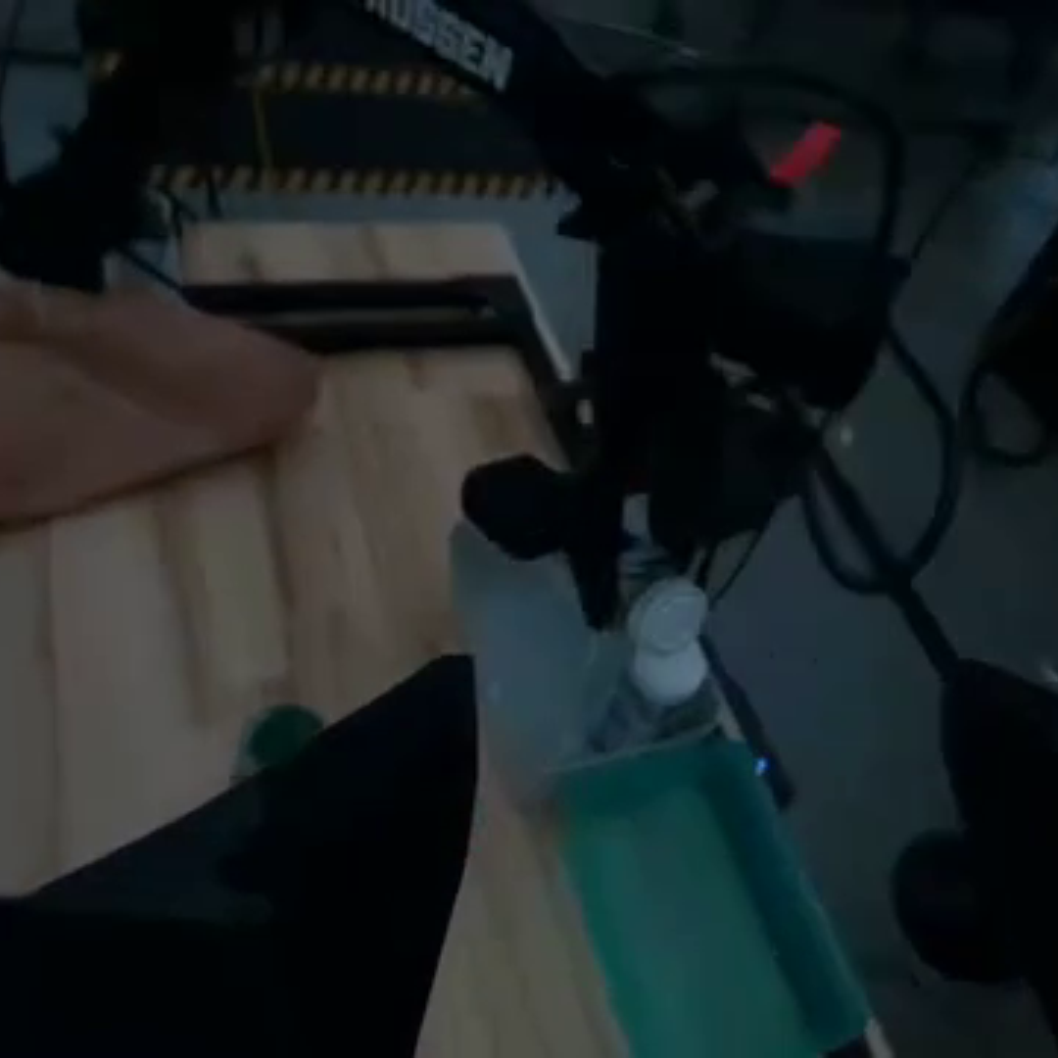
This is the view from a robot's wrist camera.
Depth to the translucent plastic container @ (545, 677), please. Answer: 66.7 cm.
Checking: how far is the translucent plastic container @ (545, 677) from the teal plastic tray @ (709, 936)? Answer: 20.0 cm.
